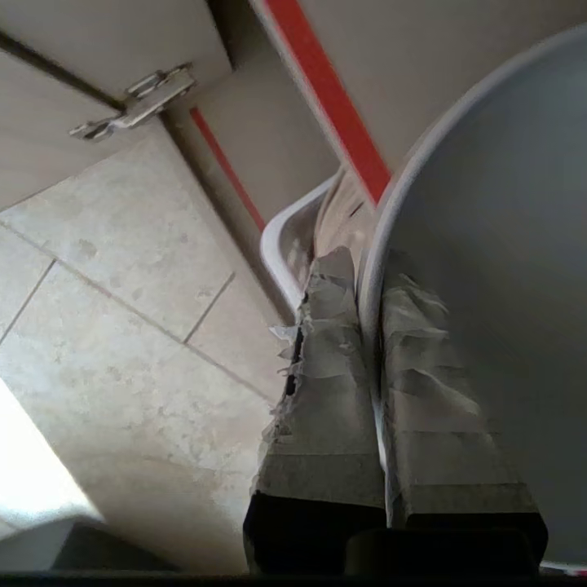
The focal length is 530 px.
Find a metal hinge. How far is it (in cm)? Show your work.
Position in the image: (162, 86)
Opposite edges: (82, 138), (189, 71)
Span in the image = sqrt((189 - 82)**2 + (138 - 71)**2) = 126 px
Actual span ~ 11.1 cm
Distance from the camera = focal length * actual span / span in the image = 530 * 11.1 / 126 = 46.7 cm
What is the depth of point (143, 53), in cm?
37.4
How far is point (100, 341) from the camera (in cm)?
66.3
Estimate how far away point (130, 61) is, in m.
0.38
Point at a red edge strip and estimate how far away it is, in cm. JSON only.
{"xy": [343, 125], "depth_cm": 15.8}
